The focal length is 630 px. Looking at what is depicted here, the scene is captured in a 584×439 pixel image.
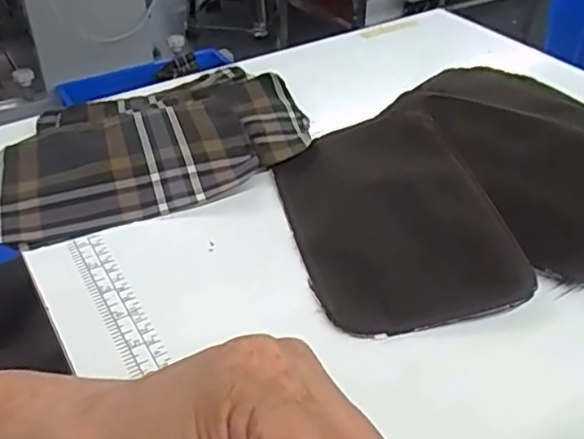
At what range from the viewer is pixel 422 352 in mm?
354

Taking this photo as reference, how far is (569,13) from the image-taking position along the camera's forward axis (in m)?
1.13

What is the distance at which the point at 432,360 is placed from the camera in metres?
0.35

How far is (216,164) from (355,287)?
161 mm

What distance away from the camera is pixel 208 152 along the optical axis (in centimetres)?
48.8

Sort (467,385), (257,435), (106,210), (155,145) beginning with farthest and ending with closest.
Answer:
(155,145) → (106,210) → (467,385) → (257,435)

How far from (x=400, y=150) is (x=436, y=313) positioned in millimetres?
138

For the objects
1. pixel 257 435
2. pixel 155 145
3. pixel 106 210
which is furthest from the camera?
pixel 155 145

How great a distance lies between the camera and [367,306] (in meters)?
0.37

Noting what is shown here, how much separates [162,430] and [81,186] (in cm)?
31.4

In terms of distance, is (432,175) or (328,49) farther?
(328,49)

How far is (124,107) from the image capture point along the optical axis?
549 mm

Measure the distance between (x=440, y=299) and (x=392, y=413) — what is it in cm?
8.3

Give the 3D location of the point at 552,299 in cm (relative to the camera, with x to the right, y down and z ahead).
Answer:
(15.5, 4.7, 38.1)

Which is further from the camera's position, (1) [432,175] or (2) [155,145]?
(2) [155,145]

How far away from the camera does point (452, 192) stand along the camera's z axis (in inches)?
17.04

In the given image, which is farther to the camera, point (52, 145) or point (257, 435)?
point (52, 145)

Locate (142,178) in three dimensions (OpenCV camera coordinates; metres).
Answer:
(-0.110, -0.030, 0.462)

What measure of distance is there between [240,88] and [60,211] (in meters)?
0.20

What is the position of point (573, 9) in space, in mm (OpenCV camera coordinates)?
(488, -365, 1117)

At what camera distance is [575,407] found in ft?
1.07

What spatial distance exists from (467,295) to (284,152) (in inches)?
7.37

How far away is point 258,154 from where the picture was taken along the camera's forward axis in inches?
19.43
